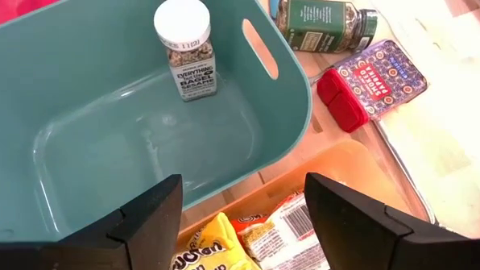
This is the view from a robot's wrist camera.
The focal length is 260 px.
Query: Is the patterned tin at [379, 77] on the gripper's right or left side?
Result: Right.
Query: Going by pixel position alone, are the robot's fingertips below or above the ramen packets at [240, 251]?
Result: Above.
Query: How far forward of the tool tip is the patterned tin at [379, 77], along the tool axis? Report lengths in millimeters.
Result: About 175 mm.
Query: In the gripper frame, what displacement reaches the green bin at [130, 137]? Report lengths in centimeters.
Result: Left: 11.7 cm; down: 4.1 cm; forward: 18.1 cm.
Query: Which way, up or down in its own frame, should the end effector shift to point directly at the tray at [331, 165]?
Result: Down.
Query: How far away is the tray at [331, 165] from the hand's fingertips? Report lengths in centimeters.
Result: About 15.7 cm.
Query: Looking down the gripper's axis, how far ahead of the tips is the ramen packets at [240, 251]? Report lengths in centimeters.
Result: About 7.2 cm.
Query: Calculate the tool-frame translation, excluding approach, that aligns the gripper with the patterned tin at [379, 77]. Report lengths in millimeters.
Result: Right: 146 mm; up: 26 mm.
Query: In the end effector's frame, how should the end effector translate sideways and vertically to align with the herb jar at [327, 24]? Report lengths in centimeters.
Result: Right: 10.0 cm; up: 7.7 cm.
